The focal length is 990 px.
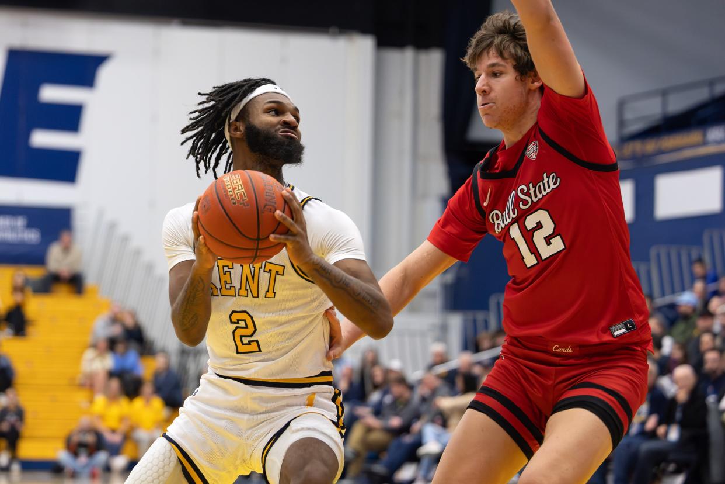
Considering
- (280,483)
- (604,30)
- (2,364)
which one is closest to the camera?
(280,483)

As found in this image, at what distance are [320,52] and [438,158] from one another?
355cm

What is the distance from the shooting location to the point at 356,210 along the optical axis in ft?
70.4

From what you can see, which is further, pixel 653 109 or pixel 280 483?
pixel 653 109

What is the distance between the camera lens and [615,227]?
396 centimetres

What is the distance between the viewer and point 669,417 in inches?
405

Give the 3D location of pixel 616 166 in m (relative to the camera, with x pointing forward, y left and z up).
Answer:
(4.11, -1.06, 0.31)

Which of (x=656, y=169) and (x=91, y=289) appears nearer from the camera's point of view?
(x=656, y=169)

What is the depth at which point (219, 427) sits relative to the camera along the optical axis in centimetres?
409

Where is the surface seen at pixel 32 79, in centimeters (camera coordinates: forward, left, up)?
(2097, 700, 345)

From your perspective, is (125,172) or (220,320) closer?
(220,320)

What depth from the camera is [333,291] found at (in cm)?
376

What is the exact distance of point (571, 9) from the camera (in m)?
20.7

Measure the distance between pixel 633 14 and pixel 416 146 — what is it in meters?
5.44

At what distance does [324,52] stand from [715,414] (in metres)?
14.1

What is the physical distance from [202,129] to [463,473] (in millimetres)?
2027

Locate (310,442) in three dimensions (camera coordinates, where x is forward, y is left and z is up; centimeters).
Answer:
(393, 21, -80)

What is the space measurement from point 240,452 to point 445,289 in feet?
56.9

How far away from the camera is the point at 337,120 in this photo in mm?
21766

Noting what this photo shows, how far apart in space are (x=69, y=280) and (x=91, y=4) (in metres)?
5.97

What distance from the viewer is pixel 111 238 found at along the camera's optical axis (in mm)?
20922

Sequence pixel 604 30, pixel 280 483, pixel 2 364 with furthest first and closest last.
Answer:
pixel 604 30 → pixel 2 364 → pixel 280 483

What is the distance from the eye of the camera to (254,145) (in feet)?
14.1
